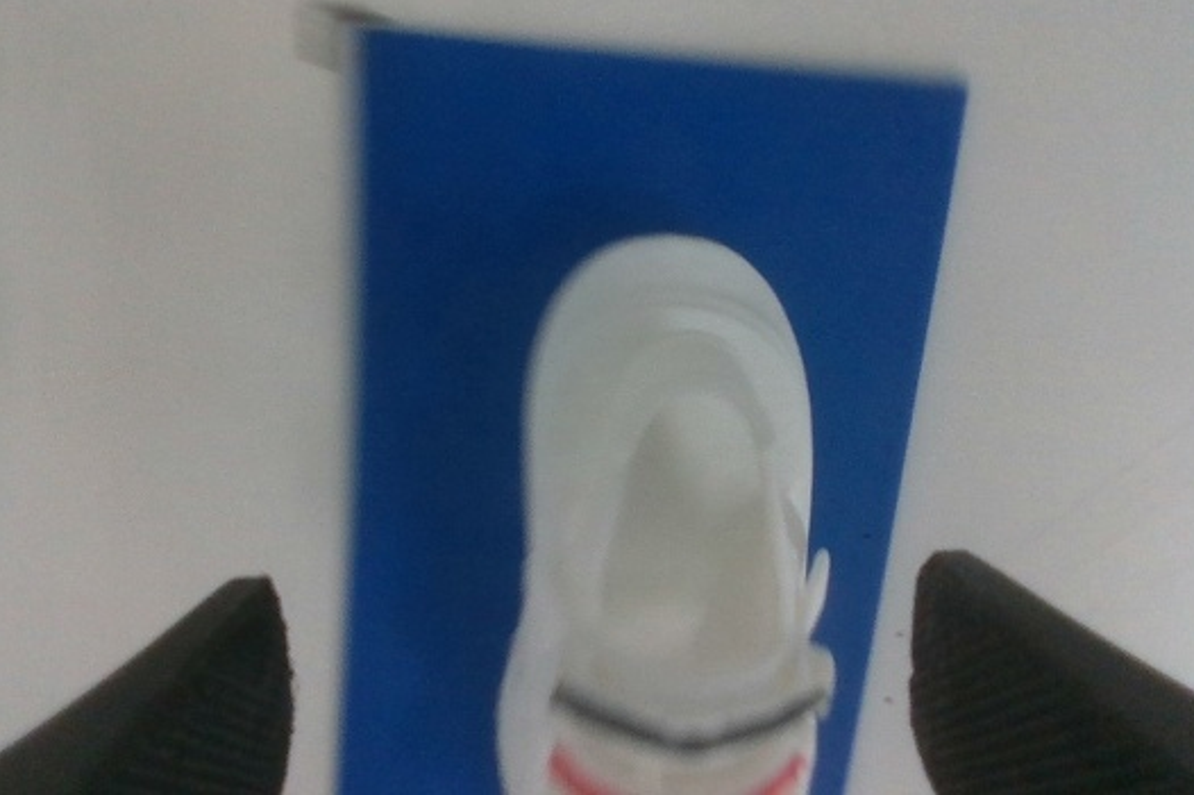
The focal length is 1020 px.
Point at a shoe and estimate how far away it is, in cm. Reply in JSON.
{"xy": [700, 530], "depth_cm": 18.2}
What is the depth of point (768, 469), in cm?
18.4
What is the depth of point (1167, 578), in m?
0.192
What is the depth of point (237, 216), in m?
0.180
